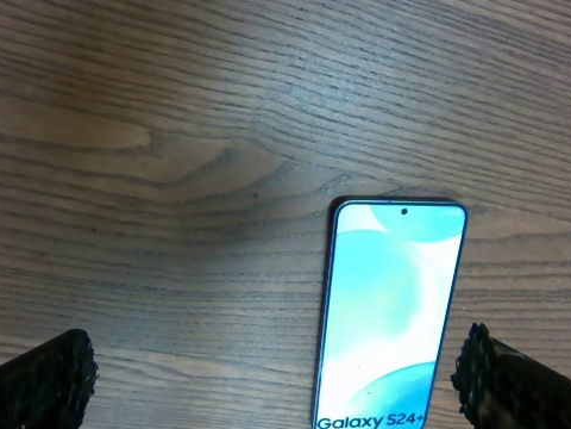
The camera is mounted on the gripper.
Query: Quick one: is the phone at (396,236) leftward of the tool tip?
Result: no
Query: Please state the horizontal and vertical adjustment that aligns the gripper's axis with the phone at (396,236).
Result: right 2.4 in, then down 1.1 in
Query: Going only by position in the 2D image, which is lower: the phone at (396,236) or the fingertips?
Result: the fingertips
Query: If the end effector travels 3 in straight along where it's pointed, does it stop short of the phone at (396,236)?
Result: yes
